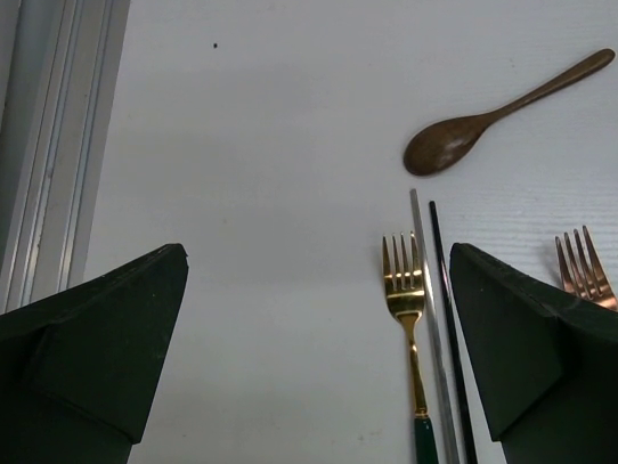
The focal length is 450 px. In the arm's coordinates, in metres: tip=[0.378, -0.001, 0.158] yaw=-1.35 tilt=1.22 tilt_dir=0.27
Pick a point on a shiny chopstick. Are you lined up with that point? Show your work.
Shiny chopstick: at (440, 379)
Going straight down, the gripper lands at: (352, 304)
Offset right in the picture ≈ 0.052 m
Offset up in the picture ≈ -0.046 m
Picture right, in the arm's axes = (cos(yaw), sin(yaw)) = (cos(-1.35), sin(-1.35)) = (0.219, -0.976)
Picture up, in the arm's axes = (-sin(yaw), cos(yaw)) = (0.976, 0.219)
Move = offset right * picture right + offset up * picture up = 0.052 * (0.219, -0.976) + (-0.046) * (0.976, 0.219) = (-0.034, -0.061) m
Target = tip + move = (0.378, -0.001) + (-0.034, -0.061) = (0.344, -0.062) m
Distance to move = sqrt((-0.034)^2 + (-0.061)^2) = 0.070 m
Lined up (within 0.02 m)? 0.070 >= 0.02, so no
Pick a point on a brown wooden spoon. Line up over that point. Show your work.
Brown wooden spoon: at (438, 147)
Going straight down, the gripper lands at: (352, 304)
Offset right in the picture ≈ 0.060 m
Offset up in the picture ≈ 0.099 m
Picture right, in the arm's axes = (cos(yaw), sin(yaw)) = (cos(-1.35), sin(-1.35)) = (0.219, -0.976)
Picture up, in the arm's axes = (-sin(yaw), cos(yaw)) = (0.976, 0.219)
Move = offset right * picture right + offset up * picture up = 0.060 * (0.219, -0.976) + 0.099 * (0.976, 0.219) = (0.110, -0.037) m
Target = tip + move = (0.378, -0.001) + (0.110, -0.037) = (0.488, -0.038) m
Distance to move = sqrt(0.110^2 + (-0.037)^2) = 0.116 m
Already lined up (within 0.02 m)? 0.116 >= 0.02, so no
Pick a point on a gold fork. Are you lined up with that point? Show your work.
Gold fork: at (587, 282)
Going straight down, the gripper lands at: (352, 304)
Offset right in the picture ≈ 0.143 m
Offset up in the picture ≈ 0.009 m
Picture right, in the arm's axes = (cos(yaw), sin(yaw)) = (cos(-1.35), sin(-1.35)) = (0.219, -0.976)
Picture up, in the arm's axes = (-sin(yaw), cos(yaw)) = (0.976, 0.219)
Move = offset right * picture right + offset up * picture up = 0.143 * (0.219, -0.976) + 0.009 * (0.976, 0.219) = (0.040, -0.138) m
Target = tip + move = (0.378, -0.001) + (0.040, -0.138) = (0.418, -0.139) m
Distance to move = sqrt(0.040^2 + (-0.138)^2) = 0.144 m
Lined up (within 0.02 m)? 0.144 >= 0.02, so no
